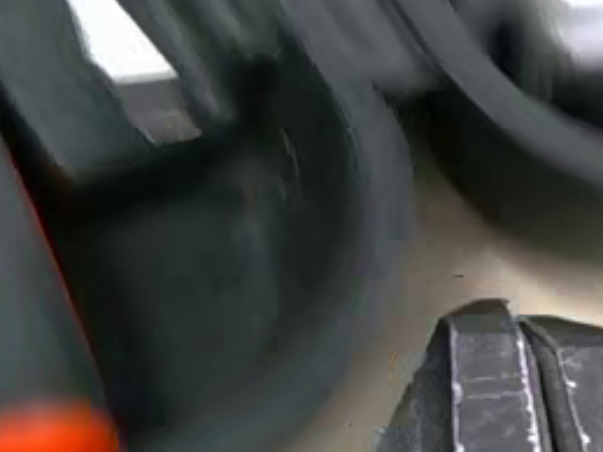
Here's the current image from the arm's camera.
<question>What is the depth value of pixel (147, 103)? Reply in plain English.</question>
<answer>Roughly 11.0 cm from the viewpoint.</answer>
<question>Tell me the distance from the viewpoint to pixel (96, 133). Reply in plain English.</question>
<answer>10.9 cm, roughly.</answer>
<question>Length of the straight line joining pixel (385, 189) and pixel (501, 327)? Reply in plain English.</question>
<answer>Approximately 2.0 cm.</answer>
